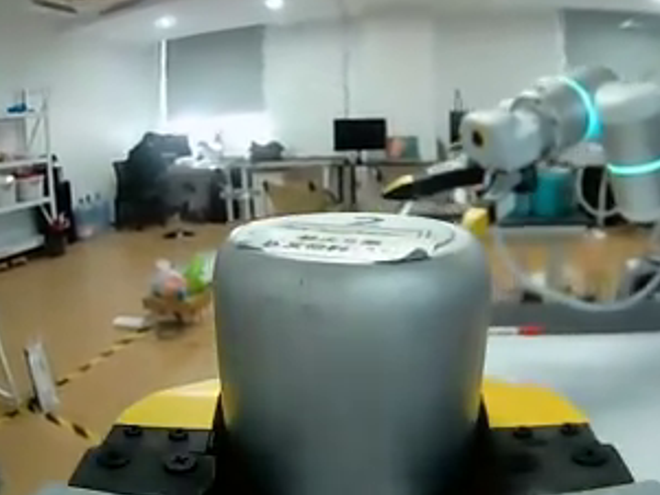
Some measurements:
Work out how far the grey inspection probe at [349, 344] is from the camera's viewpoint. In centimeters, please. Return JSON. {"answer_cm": 6.9}
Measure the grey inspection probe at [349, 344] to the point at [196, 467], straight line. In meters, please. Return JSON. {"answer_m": 0.036}
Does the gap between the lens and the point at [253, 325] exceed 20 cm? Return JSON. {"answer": false}
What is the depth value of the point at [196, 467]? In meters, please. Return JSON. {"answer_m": 0.072}
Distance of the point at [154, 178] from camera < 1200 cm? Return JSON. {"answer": true}
